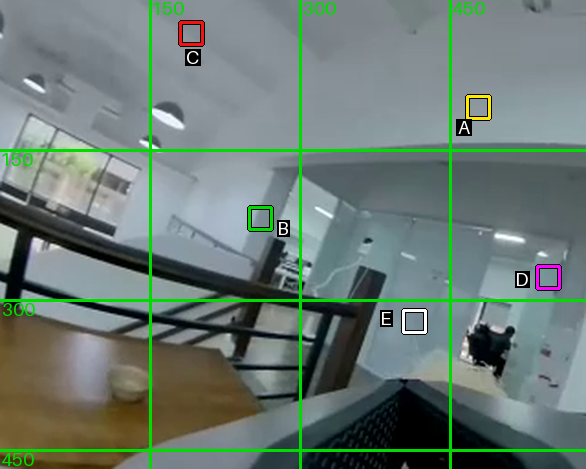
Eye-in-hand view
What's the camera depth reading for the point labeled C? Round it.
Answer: approx. 3.9 m
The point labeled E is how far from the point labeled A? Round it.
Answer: approx. 2.8 m
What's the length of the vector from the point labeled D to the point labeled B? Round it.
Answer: approx. 3.8 m
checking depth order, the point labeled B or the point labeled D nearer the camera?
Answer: the point labeled D
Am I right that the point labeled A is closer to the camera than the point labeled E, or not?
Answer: yes
